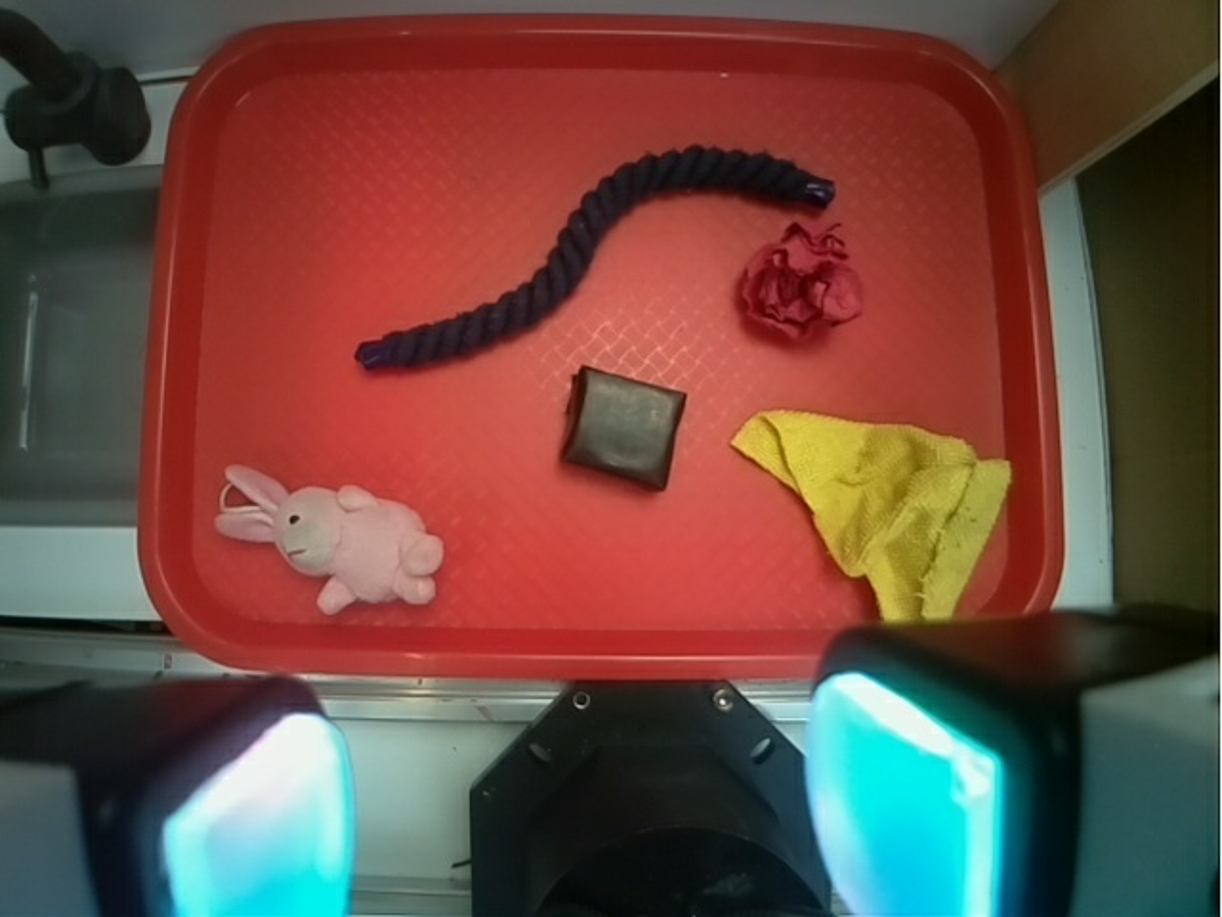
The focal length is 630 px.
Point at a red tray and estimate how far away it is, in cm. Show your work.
Location: (371, 172)
Edges: (149, 347), (1049, 347)
Apparent size = 1049 - 149 = 900 px
Actual size ≈ 38.6 cm
Depth = focal length * actual size / apparent size = 630 * 38.6 / 900 = 27.0 cm
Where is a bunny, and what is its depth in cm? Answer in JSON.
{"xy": [350, 535], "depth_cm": 23.5}
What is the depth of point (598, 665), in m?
0.247
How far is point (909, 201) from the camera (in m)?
0.277
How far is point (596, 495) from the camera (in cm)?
26.8
